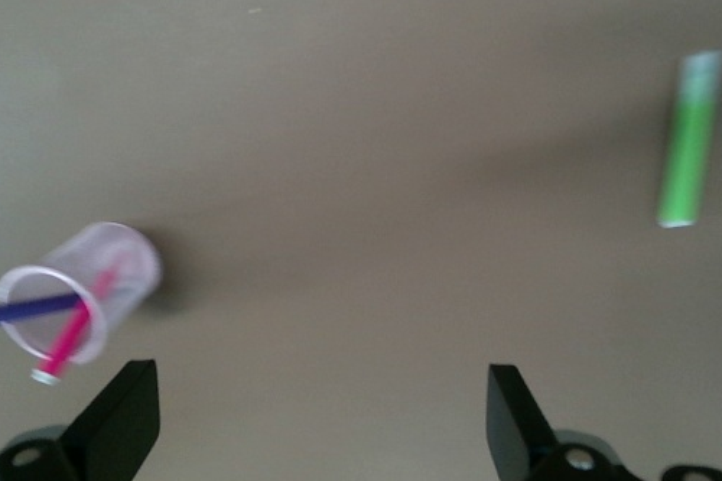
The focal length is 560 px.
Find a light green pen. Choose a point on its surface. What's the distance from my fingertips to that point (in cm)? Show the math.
Where the fingertips would meet: at (329, 376), depth: about 16.4 cm
Light green pen: at (698, 90), depth: about 39.9 cm
Forward = object depth - fingertip depth = 39.9 - 16.4 = 23.5 cm
Right of the fingertips: about 25.0 cm
Down from the fingertips: about -11.9 cm
Straight-line distance = sqrt(forward^2 + right^2 + down^2) = sqrt(23.5^2 + 25.0^2 + (-11.9)^2) = 36.3 cm
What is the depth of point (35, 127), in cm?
50.2
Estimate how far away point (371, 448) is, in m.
0.561
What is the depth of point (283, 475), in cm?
59.2
